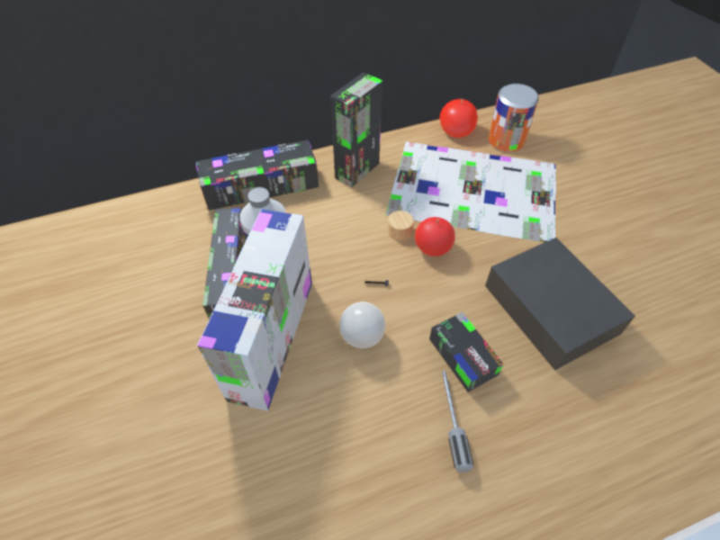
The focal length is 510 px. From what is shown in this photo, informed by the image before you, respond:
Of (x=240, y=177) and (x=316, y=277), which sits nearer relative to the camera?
(x=316, y=277)

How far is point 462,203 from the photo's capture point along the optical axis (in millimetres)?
936

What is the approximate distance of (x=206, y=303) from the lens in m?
0.763

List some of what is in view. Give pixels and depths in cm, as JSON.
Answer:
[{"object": "cylinder", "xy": [400, 225], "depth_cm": 86.6}, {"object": "box", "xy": [222, 255], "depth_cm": 81.9}, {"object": "screwdriver", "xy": [458, 438], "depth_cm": 65.2}]

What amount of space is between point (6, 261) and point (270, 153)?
478 mm

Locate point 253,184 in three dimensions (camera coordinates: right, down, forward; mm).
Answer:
(-190, -151, 911)

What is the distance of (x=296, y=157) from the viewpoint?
3.018 feet

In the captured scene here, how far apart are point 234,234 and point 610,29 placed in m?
1.182

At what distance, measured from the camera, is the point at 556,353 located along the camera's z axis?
0.712 meters

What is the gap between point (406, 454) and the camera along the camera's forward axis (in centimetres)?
66.3

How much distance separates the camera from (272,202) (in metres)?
0.773

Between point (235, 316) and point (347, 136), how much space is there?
0.409 metres

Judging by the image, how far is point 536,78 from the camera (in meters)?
1.413

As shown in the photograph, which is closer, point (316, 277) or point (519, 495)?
point (519, 495)

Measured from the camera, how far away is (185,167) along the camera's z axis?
1222 mm

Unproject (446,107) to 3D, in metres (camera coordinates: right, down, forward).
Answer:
(0.172, -0.322, 1.014)

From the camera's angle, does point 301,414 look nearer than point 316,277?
Yes

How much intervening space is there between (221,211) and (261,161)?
4.59 inches
